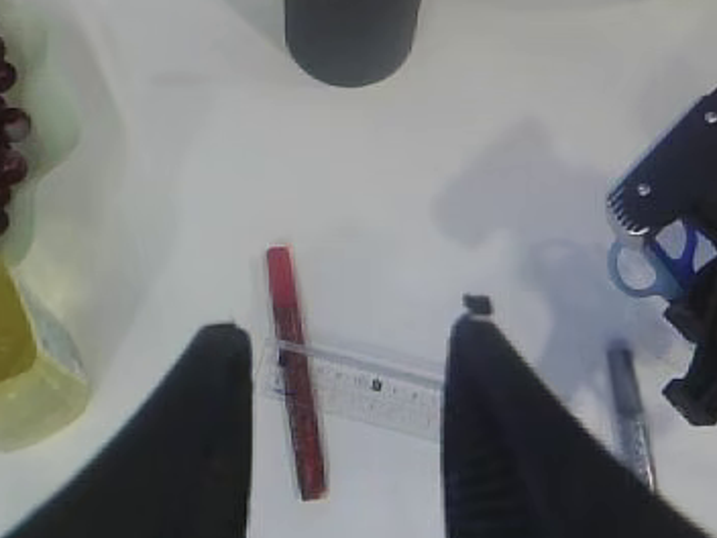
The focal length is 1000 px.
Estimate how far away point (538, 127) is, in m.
0.594
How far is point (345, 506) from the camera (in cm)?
50.5
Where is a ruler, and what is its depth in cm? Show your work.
Position in the image: (363, 390)
Opposite edges: (346, 416), (361, 357)
Span in the image = sqrt((361 - 346)^2 + (416 - 357)^2) = 61 px
Physical span: about 3.1 cm
Depth = focal length * physical span / span in the image = 1000 * 3.1 / 61 = 50.8 cm
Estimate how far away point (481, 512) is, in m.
0.097
